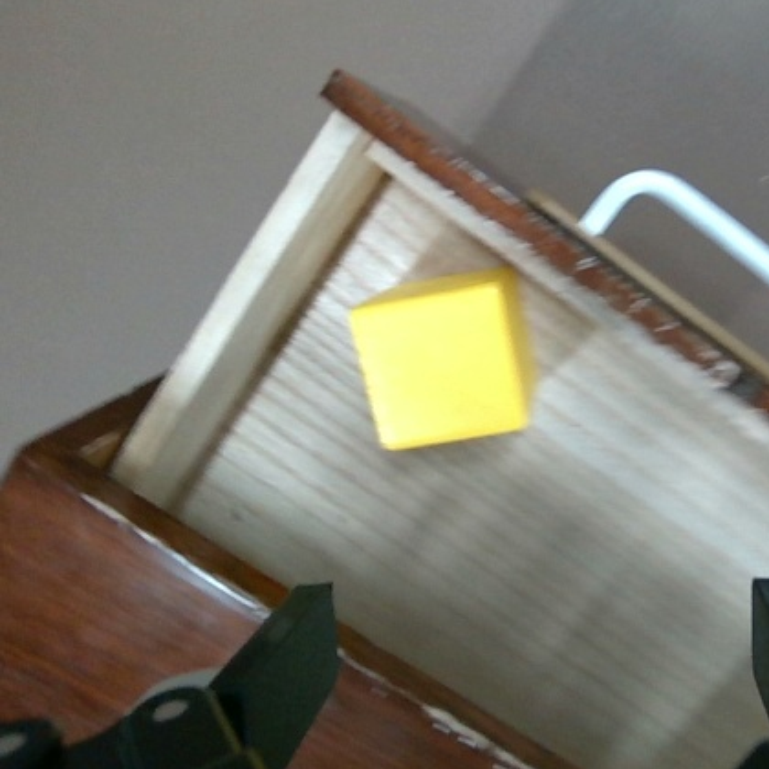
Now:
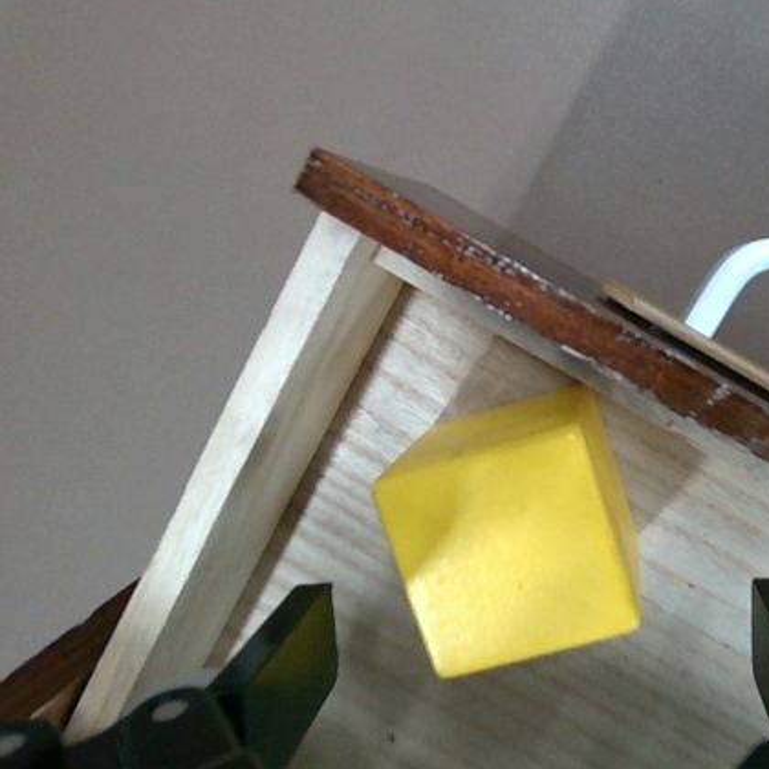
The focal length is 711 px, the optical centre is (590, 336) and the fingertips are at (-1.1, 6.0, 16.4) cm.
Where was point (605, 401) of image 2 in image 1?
[524, 280]
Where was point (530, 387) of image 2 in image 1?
[469, 263]
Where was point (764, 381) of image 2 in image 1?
[623, 264]
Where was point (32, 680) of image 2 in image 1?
[91, 422]
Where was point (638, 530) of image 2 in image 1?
[539, 378]
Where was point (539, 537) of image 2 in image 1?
[464, 358]
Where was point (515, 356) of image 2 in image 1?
[462, 239]
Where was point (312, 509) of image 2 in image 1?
[296, 340]
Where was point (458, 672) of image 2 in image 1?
[399, 447]
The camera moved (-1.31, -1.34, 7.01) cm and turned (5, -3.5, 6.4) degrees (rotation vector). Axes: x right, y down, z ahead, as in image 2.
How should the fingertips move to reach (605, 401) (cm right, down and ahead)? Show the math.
In image 1: (524, 280)
Lens distortion: small
With the camera's turn undone = (524, 280) rotated by (-5, 3.5, -6.4) degrees = (565, 347)
Parallax in y = 347 - 401 = -54 px
Pixels from centre = 347 - 336 = 11 px
Depth = (focal length · move down - pixels from centre · move ahead) / parallax = (711 · (-1.34) - 11 · 7.01) / (-54) = (-952.74 - 77.11) / (-54) = -1029.85 / (-54) = 19.1 cm
Right of the camera = (x - centre x) · depth / focal length = (605 - 590) · 19.1 / 711 = 0.4 cm
Down from the camera = (y - centre y) · depth / focal length = (401 - 336) · 19.1 / 711 = 1.7 cm
From the fingertips = (right, down, depth) - fingertips = (0.4, 1.7, 19.1) - (-1.1, 6.0, 16.4) = (1.5, -4.3, 2.7) cm
Between the fingers? no
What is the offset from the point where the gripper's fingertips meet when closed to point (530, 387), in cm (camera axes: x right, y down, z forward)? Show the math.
In image 1: (469, 263)
Lens distortion: small
With the camera's turn undone = (469, 263) rotated by (-5, 3.5, -6.4) degrees = (510, 337)
Parallax in y = 337 - 387 = -50 px
Pixels from centre = 337 - 336 = 1 px
Depth = (focal length · move down - pixels from centre · move ahead) / parallax = (711 · (-1.34) - 1 · 7.01) / (-50) = (-952.74 - 7.01) / (-50) = -959.75 / (-50) = 19.2 cm
Right of the camera = (x - centre x) · depth / focal length = (530 - 590) · 19.2 / 711 = -1.6 cm
Down from the camera = (y - centre y) · depth / focal length = (387 - 336) · 19.2 / 711 = 1.4 cm
From the fingertips = (right, down, depth) - fingertips = (-1.6, 1.4, 19.2) - (-1.1, 6.0, 16.4) = (-0.5, -4.6, 2.8) cm
Between the fingers? no
